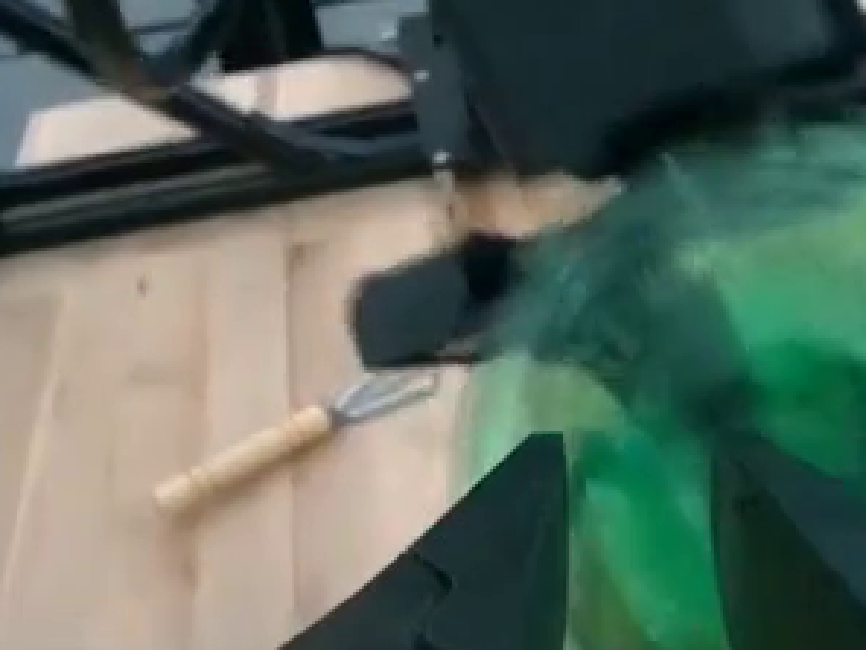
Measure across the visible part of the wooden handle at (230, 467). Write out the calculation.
Physical size ≈ 9.3 cm
Opposite edges: (158, 505), (332, 415)
Apparent size = sqrt((332 - 158)^2 + (505 - 415)^2) = 196 px
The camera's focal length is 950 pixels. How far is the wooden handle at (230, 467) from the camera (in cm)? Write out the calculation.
Distance = focal length * physical size / apparent size = 950 * 9.3 / 196 = 45.1 cm
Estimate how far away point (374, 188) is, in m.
0.648
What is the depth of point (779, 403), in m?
0.112
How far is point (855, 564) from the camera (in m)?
0.073
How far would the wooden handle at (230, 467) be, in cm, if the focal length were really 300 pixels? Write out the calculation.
Distance = focal length * physical size / apparent size = 300 * 9.3 / 196 = 14.2 cm
